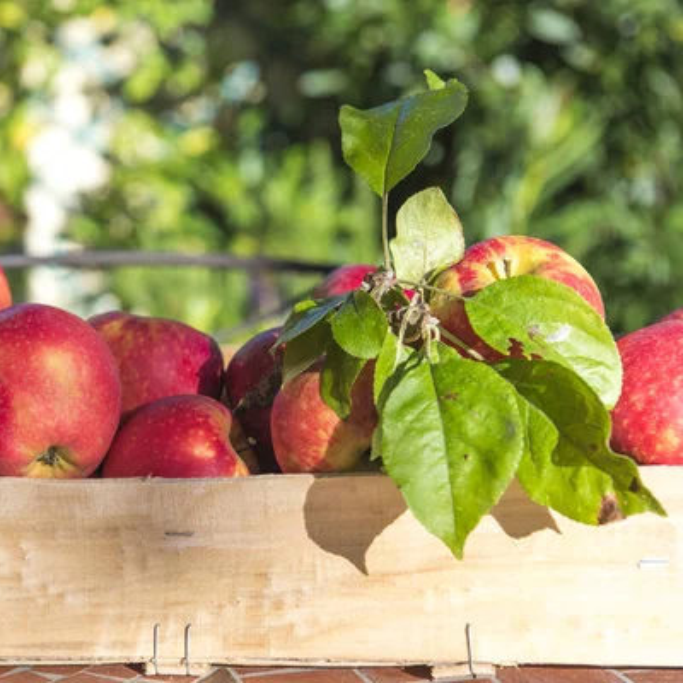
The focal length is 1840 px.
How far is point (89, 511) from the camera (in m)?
0.74
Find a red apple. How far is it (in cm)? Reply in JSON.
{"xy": [31, 393], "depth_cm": 81.7}
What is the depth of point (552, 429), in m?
0.69
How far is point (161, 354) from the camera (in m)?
0.92
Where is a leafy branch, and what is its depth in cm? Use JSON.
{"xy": [448, 373], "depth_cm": 70.2}
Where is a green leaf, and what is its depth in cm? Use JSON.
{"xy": [451, 443], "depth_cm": 68.8}
